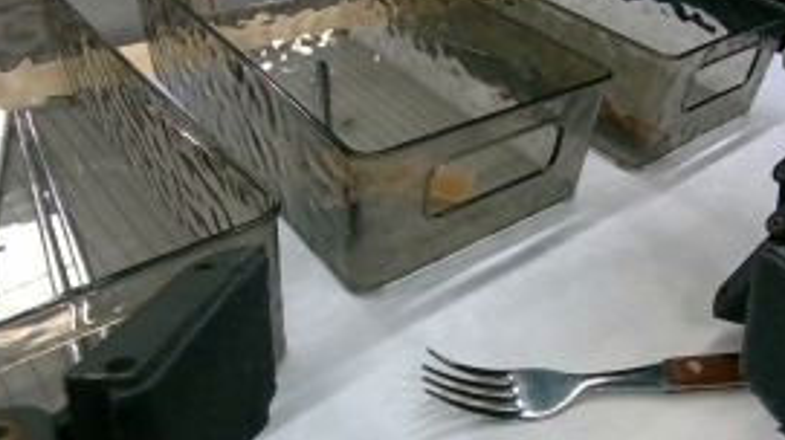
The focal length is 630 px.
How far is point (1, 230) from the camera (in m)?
0.287
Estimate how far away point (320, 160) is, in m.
0.257
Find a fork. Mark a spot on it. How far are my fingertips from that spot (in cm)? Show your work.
Where the fingertips would meet: at (513, 277), depth ≈ 11.4 cm
Fork: at (543, 389), depth ≈ 25.4 cm
Ahead = object depth - fingertip depth = 25.4 - 11.4 = 14.0 cm
Right of the fingertips ≈ 2.4 cm
Down from the fingertips ≈ 5.5 cm
Straight-line distance = √(ahead² + right² + down²) = √(14.0² + 2.4² + 5.5²) = 15.2 cm
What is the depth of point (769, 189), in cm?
39.0
